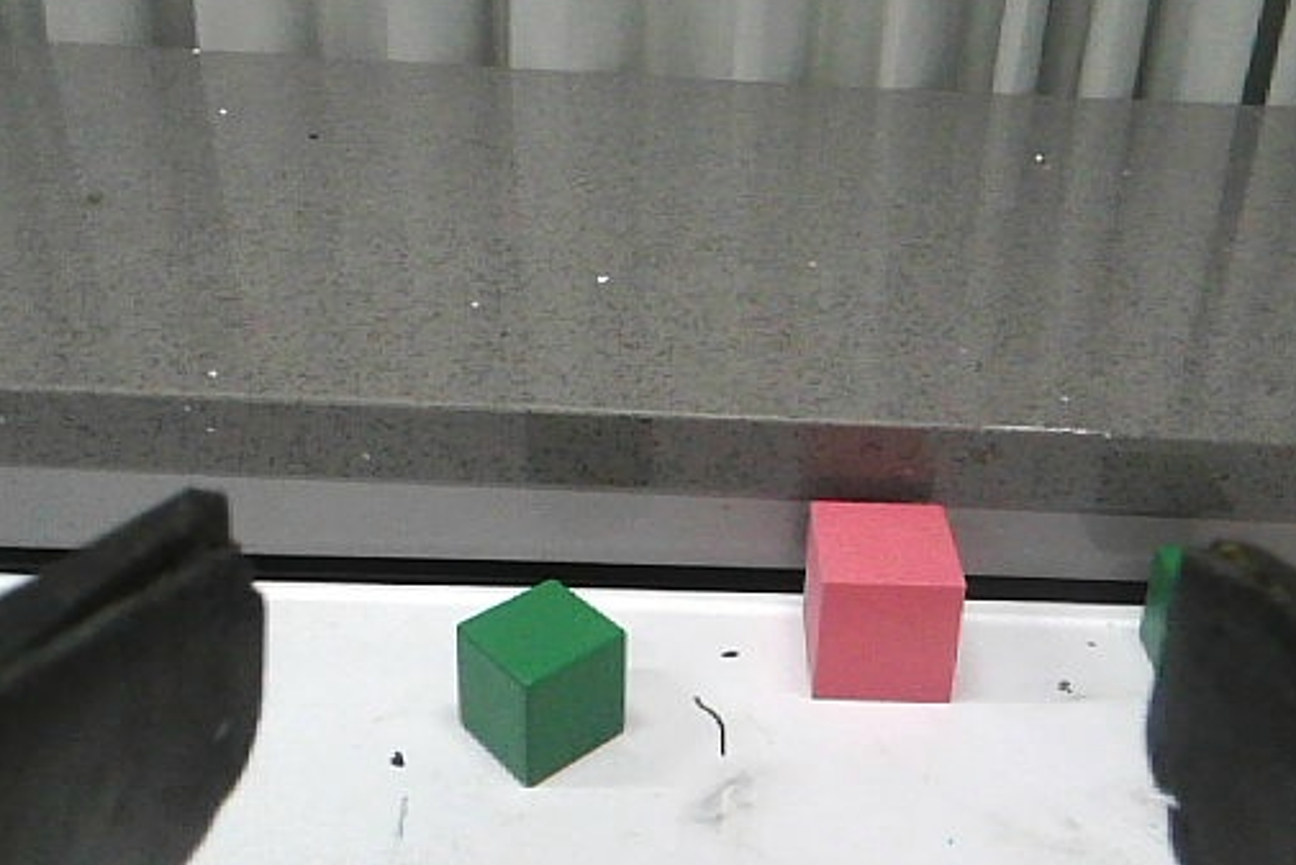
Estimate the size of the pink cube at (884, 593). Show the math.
Actual span ≈ 8.2 cm
Opposite edges: (880, 699), (888, 504)
Span in pixels = √((888 - 880)² + (699 - 504)²) = 195 px
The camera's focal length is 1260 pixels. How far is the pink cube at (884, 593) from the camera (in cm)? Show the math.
Distance from the camera = focal length · actual span / span in pixels = 1260 · 8.2 / 195 = 53.0 cm
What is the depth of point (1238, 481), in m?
0.573
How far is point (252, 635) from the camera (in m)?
0.094
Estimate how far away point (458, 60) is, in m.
1.122
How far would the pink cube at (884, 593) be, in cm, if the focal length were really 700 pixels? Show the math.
Distance from the camera = focal length · actual span / span in pixels = 700 · 8.2 / 195 = 29.4 cm
